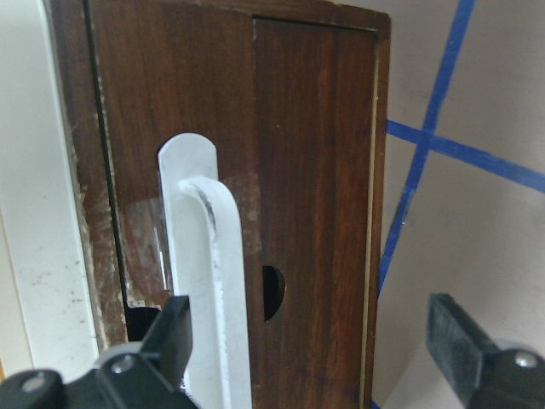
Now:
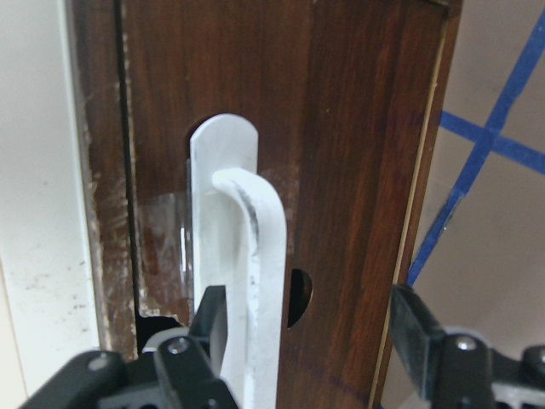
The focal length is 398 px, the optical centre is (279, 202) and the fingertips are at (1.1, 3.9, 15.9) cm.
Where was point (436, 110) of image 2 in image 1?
[381, 120]
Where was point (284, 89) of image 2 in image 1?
[236, 111]
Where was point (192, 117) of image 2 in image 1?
[158, 137]
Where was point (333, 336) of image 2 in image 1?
[312, 329]
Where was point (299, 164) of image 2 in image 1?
[257, 172]
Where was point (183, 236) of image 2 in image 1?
[159, 236]
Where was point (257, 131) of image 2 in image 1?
[215, 146]
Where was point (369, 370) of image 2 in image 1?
[354, 363]
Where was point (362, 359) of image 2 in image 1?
[345, 352]
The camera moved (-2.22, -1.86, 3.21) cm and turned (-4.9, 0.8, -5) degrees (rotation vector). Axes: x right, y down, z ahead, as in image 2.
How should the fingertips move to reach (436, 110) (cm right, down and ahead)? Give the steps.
Match in image 1: (381, 120)
Lens distortion: small
With the camera's turn undone = (381, 120) rotated by (4.9, -0.8, 5) degrees = (386, 93)
Parallax in x = 386 − 436 = -50 px
Pixels from centre = 386 − 279 = 107 px
Depth = (focal length × move right − pixels from centre × move ahead) / parallax = (398 × (-2.22) − 107 × 3.21) / (-50) = (-883.56 − 343.47) / (-50) = -1227.03 / (-50) = 24.5 cm
Right of the camera = (x − centre x) × depth / focal length = (436 − 279) × 24.5 / 398 = 9.7 cm
Down from the camera = (y − centre y) × depth / focal length = (110 − 202) × 24.5 / 398 = -5.7 cm
Offset = (right, down, depth) − fingertips = (9.7, -5.7, 24.5) − (1.1, 3.9, 15.9) = (8.6, -9.6, 8.6) cm
Would the fingertips close on that exact spot? no
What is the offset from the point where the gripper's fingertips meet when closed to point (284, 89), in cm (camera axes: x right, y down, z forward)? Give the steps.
Match in image 1: (236, 111)
Lens distortion: small
With the camera's turn undone = (236, 111) rotated by (4.9, -0.8, 5) degrees = (239, 70)
Parallax in x = 239 − 284 = -45 px
Pixels from centre = 239 − 279 = -40 px
Depth = (focal length × move right − pixels from centre × move ahead) / parallax = (398 × (-2.22) − (-40) × 3.21) / (-45) = (-883.56 − (-128.4)) / (-45) = -755.16 / (-45) = 16.8 cm
Right of the camera = (x − centre x) × depth / focal length = (284 − 279) × 16.8 / 398 = 0.2 cm
Down from the camera = (y − centre y) × depth / focal length = (89 − 202) × 16.8 / 398 = -4.8 cm
Offset = (right, down, depth) − fingertips = (0.2, -4.8, 16.8) − (1.1, 3.9, 15.9) = (-0.9, -8.7, 0.9) cm
Would the fingertips close on that exact spot? no
